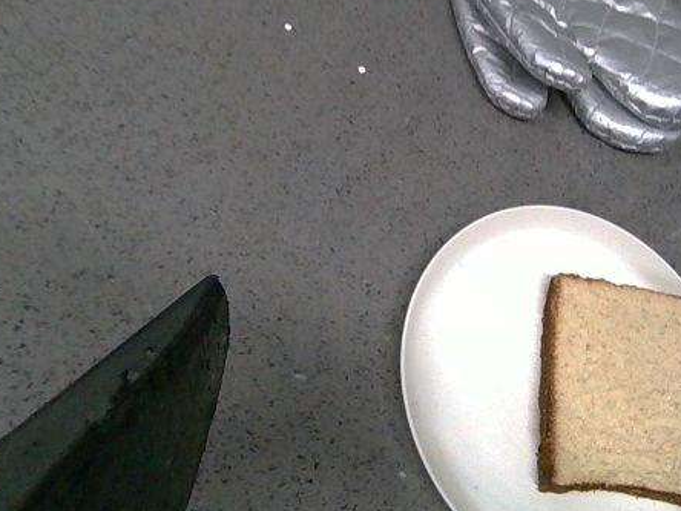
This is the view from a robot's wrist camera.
Input: Q: Based on the wrist camera image, which vertical direction must the end effector shift to point directly at the bread located at (655, 413)? Reply in plain English.
Output: The answer is down.
Input: How far across, left or right, is the bread located at (655, 413) from the jaws? Reply in plain English.
Output: Estimate: 11.0 centimeters right.
Input: how far is the bread located at (655, 413) in front of gripper along the direction its pointing
Reply in plain English.
Output: 12.8 centimeters more.
